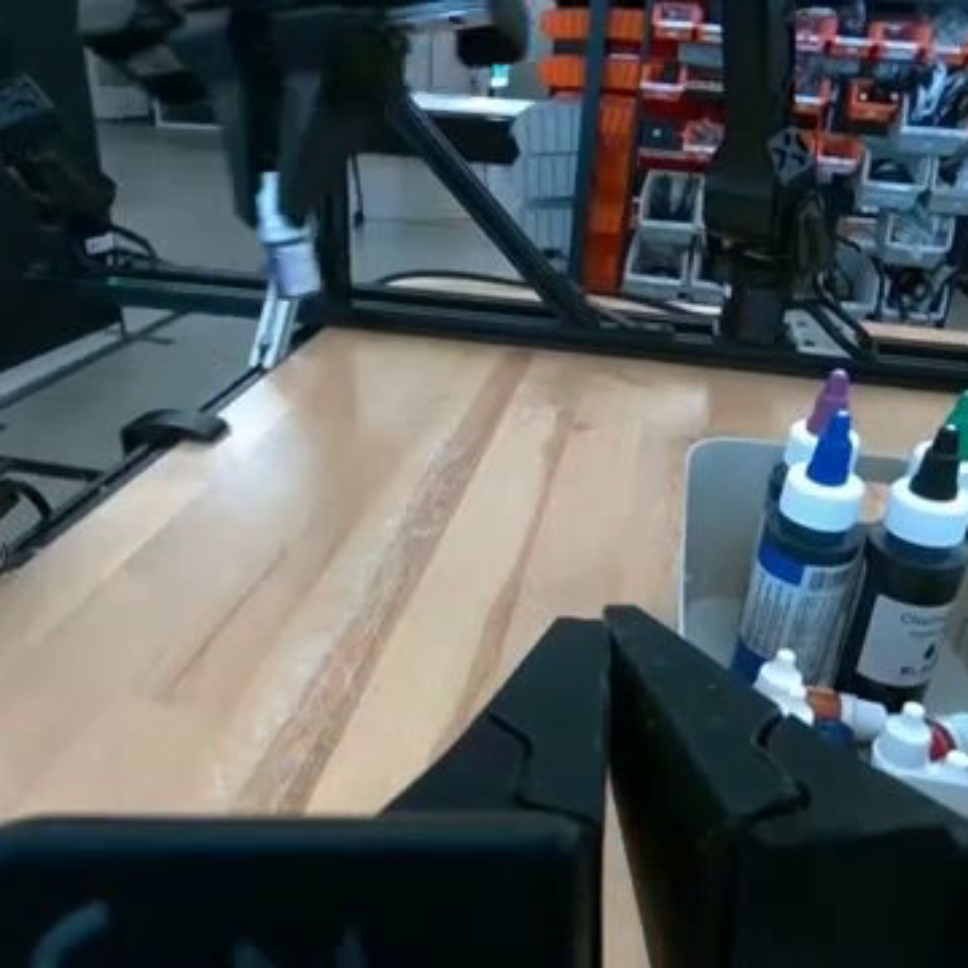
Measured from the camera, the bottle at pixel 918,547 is 30.9 centimetres away.
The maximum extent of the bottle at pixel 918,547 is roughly 10.7 centimetres.
